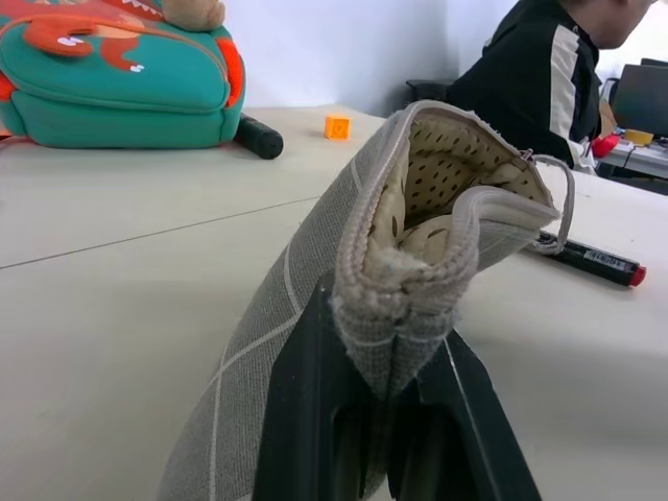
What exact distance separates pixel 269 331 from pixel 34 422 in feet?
0.365

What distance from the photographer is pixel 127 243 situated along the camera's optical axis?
27.2 cm

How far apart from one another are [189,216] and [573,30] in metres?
1.157

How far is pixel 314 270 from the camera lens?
0.111 meters

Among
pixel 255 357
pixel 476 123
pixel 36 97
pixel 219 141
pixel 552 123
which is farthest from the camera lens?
pixel 552 123

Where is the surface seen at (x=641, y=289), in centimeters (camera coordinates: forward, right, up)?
(31.0, 24.1, -2.9)

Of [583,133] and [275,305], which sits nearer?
[275,305]

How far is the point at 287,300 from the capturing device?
0.112 meters

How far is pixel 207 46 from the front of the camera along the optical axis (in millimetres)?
472

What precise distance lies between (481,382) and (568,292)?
0.275 m

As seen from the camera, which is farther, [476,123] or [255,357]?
[476,123]

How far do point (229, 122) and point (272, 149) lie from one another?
0.058 meters

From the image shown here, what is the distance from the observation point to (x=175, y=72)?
0.412 meters

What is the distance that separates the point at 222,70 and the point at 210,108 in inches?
2.06

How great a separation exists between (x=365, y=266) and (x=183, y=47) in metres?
0.463

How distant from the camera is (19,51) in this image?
0.344 meters

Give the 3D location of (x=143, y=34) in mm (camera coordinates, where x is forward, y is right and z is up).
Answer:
(420, -195, 227)

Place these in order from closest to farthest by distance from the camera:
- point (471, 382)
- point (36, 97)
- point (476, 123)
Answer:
point (471, 382) < point (476, 123) < point (36, 97)

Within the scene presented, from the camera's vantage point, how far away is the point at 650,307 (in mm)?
287

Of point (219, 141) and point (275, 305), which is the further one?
point (219, 141)

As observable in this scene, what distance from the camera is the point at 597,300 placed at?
286 millimetres

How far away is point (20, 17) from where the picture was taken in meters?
0.374

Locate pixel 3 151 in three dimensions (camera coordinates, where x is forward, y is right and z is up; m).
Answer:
(0.401, -0.326, 0.100)
